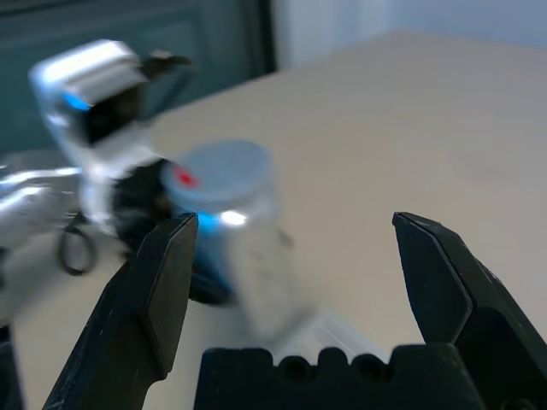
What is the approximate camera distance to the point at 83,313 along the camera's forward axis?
362 mm

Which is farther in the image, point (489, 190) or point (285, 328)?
point (489, 190)

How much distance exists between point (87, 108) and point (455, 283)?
0.198 metres

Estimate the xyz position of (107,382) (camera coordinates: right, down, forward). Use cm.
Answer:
(-3.2, 3.5, 6.6)

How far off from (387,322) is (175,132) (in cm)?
57.5

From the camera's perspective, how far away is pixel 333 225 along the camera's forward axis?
0.432 m

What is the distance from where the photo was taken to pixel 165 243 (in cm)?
9.7

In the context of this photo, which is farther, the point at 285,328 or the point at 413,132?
the point at 413,132

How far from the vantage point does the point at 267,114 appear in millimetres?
744

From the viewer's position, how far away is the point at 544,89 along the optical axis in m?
0.683

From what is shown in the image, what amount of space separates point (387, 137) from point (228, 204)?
509 mm

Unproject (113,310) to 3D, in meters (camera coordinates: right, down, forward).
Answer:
(-0.035, 0.024, 0.075)

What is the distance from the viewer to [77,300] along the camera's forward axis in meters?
0.378

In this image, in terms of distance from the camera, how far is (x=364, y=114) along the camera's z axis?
27.19 inches

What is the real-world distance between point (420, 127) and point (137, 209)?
1.826 feet

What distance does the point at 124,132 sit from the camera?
233 mm

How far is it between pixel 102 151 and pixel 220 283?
0.122 meters

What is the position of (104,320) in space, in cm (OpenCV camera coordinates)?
(-3.6, 2.5, 7.3)

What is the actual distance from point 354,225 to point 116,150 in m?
0.295

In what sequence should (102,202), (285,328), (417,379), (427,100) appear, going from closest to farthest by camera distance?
(417,379), (102,202), (285,328), (427,100)

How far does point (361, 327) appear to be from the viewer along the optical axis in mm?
311

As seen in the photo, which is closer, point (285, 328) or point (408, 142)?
point (285, 328)

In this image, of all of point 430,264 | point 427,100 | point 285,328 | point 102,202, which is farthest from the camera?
point 427,100
